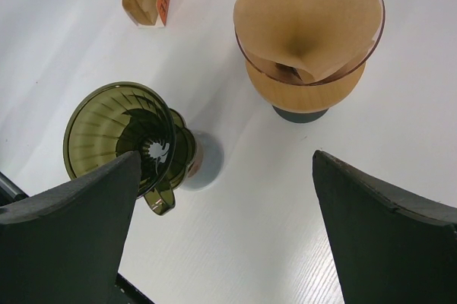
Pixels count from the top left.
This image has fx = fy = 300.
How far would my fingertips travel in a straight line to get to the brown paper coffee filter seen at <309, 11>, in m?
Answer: 0.188
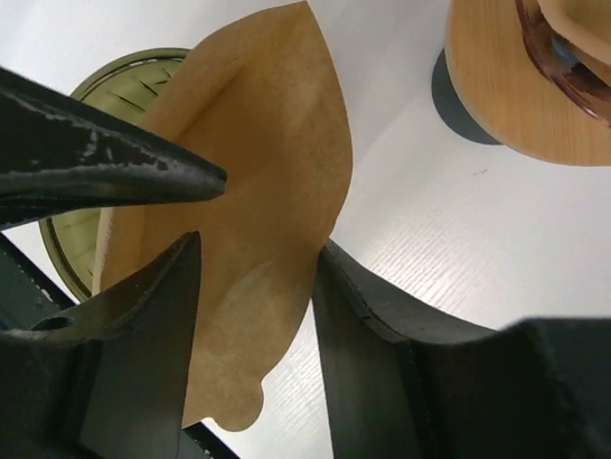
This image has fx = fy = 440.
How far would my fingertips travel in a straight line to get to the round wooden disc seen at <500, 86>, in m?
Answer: 0.133
